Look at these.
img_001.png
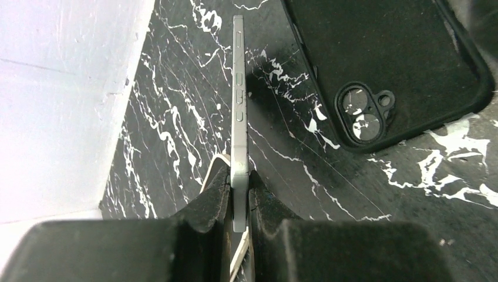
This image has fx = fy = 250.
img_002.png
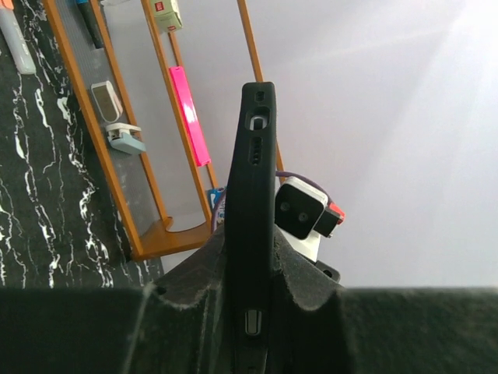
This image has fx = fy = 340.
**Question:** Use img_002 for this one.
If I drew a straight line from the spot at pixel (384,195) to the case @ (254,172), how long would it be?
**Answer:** About 70 cm

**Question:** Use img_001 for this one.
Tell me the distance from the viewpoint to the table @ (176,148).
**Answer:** About 34 cm

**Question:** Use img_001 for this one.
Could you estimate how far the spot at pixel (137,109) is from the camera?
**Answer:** About 45 cm

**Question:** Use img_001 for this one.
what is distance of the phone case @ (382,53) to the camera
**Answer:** About 14 cm

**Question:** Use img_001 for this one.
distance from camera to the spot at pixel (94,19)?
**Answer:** About 40 cm

